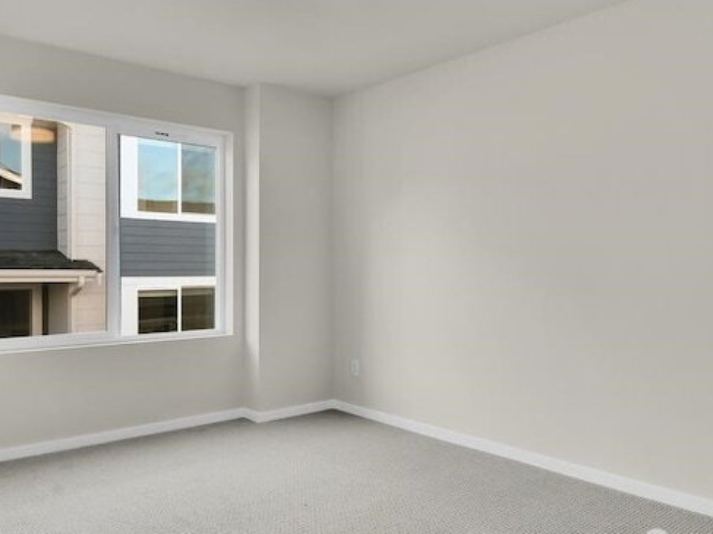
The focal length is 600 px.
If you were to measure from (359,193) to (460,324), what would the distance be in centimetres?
140

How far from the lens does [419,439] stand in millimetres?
4180

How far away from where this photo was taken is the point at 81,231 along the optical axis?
13.0ft

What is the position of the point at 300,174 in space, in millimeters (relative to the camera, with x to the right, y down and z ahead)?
(-454, -749, 4861)

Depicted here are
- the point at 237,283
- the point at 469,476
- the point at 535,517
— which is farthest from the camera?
the point at 237,283

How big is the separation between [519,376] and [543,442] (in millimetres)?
398

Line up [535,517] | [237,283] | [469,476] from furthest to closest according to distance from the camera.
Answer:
[237,283]
[469,476]
[535,517]

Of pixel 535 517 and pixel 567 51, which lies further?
pixel 567 51

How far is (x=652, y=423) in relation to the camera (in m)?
3.17

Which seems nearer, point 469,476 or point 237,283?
point 469,476

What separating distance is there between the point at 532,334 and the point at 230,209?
2441 mm

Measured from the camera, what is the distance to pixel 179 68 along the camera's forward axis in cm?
419

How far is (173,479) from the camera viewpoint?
10.9ft

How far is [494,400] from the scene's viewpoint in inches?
153

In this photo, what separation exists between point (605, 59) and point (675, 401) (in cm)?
183

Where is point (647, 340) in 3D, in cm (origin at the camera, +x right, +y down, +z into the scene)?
(149, 37, 319)

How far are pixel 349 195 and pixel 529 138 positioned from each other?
1661 millimetres

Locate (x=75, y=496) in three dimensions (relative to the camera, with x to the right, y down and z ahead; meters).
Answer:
(-1.44, 1.18, 3.03)

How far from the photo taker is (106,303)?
13.4 feet

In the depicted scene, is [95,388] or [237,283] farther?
[237,283]

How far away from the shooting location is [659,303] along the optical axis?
3.15 m

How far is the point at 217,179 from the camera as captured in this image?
473 cm

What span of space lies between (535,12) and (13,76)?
3.11 m
